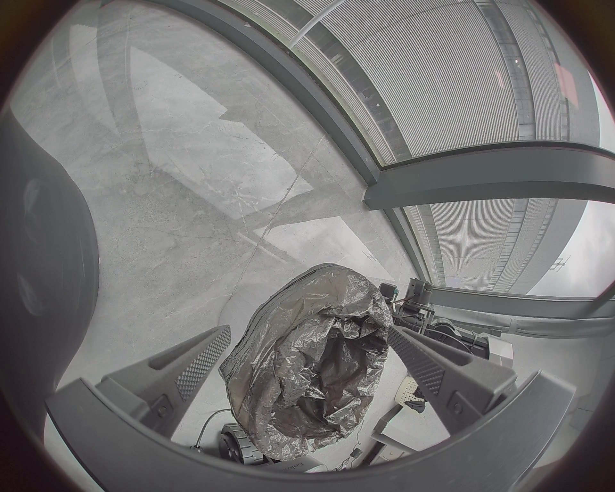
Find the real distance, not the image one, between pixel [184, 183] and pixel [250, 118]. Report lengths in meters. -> roughly 0.213 meters
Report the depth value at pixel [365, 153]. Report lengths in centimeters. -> roughly 53.5 centimeters
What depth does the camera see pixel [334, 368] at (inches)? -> roughly 9.8 inches
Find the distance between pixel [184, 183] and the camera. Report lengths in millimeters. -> roughly 247 millimeters
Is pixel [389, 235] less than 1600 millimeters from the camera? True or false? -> true
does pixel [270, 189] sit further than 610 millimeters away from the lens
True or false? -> false
